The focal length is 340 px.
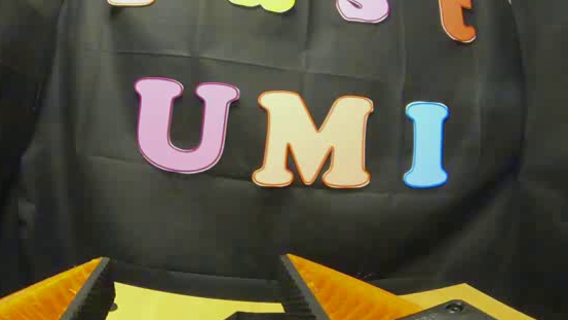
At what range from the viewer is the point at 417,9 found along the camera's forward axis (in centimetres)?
92.7

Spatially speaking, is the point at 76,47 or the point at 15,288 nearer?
the point at 15,288

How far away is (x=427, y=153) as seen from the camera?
2.983 feet

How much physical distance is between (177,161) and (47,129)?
432 millimetres

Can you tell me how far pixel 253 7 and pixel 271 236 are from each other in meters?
0.770

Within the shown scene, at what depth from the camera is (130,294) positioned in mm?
623

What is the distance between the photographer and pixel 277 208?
35.41 inches

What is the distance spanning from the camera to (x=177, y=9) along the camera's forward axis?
2.880 feet

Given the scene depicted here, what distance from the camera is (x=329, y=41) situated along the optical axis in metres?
0.912

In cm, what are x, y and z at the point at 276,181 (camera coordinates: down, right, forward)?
(6.8, -1.8, 89.9)

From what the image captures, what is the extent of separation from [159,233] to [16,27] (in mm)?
796

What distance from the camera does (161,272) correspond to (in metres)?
0.888

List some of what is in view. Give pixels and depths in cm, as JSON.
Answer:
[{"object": "yellow table", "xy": [158, 305], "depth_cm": 61.3}]

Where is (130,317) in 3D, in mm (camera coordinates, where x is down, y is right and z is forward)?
(378, -271, 536)

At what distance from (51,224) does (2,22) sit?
704mm

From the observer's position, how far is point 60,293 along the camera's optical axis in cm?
9.1
